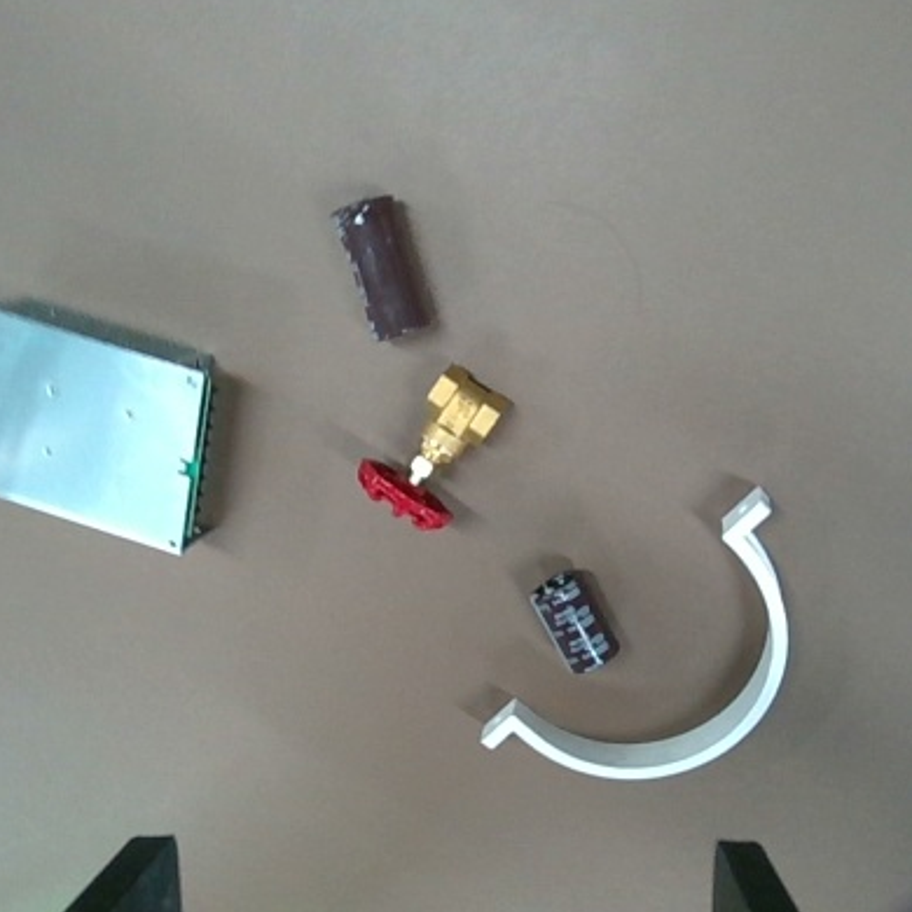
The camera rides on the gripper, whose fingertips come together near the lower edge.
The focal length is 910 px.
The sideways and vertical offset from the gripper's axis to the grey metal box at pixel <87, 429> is 19.9 centimetres to the left and 9.6 centimetres up.
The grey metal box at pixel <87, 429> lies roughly 37.1 centimetres from the fingertips.
